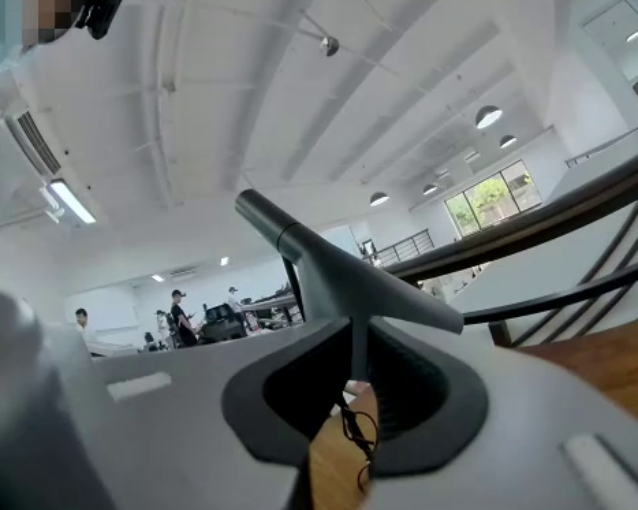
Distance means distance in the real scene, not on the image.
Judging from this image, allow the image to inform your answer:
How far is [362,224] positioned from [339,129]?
3.07 metres

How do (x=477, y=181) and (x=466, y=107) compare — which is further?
(x=477, y=181)

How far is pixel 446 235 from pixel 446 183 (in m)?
1.89

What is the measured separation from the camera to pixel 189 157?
11.532 feet

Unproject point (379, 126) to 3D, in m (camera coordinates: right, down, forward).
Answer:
(1.422, -3.198, 4.374)

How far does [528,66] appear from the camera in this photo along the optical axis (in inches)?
79.97

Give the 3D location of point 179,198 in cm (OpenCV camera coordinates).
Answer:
(-345.2, -122.5, 464.0)

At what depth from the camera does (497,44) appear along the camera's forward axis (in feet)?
5.79

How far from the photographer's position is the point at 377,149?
5.07m

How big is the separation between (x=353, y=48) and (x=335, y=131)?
6.428 feet

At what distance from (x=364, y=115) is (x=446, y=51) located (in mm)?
2211

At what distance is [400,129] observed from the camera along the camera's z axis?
170.77 inches

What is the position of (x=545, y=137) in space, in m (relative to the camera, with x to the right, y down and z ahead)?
(6.699, -3.282, 3.242)

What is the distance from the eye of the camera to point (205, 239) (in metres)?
5.08

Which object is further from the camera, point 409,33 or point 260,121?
point 260,121

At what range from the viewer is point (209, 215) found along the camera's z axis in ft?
16.79

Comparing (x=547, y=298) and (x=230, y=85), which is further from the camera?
(x=230, y=85)

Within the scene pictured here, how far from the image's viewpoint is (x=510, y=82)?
2.60 meters

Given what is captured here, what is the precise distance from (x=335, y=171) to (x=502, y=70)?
532.9 cm

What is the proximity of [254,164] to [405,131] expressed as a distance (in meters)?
3.94

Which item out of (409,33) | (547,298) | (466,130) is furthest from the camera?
(466,130)

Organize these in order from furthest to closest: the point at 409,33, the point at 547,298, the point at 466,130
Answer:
the point at 466,130 → the point at 409,33 → the point at 547,298

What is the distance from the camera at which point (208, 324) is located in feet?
9.64
